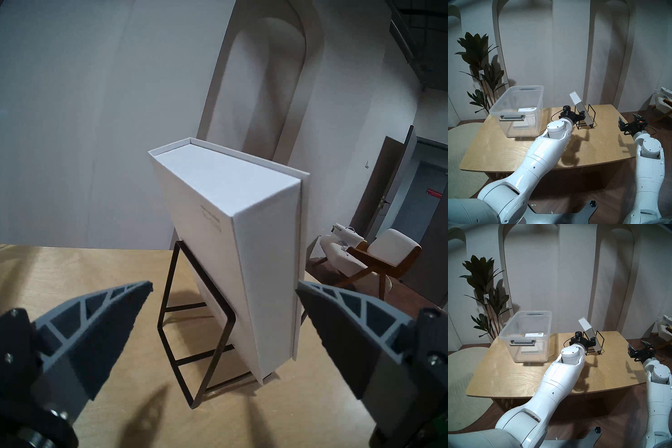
### Depth estimate for point 159,232, please.
A) 0.73m
B) 0.38m
C) 1.40m
C

### For the white yearbook located at 243,247 and point 334,248, whose distance to the camera is larger?
A) the white yearbook located at 243,247
B) point 334,248
B

### Give me the depth of point 274,117.
A) 1.67m
B) 13.87m
C) 3.38m
D) 6.85m
A

### Is point 313,75 nearer the camera than point 379,178, or is it the reverse?
A) point 313,75
B) point 379,178
A

### Which of point 369,267 and point 37,90 is at the greater distance from the camera?
A) point 369,267
B) point 37,90
A

### Straight-line distance, point 313,75 to the white yearbook located at 243,247?
A) 3.20m
B) 1.90m
B

### What is the Euclidean distance between point 369,267 and point 379,178?
A) 3.79m
B) 1.74m
B

### Can you estimate how far point 334,248 is from point 37,90?
A) 1.15m
B) 2.50m
B

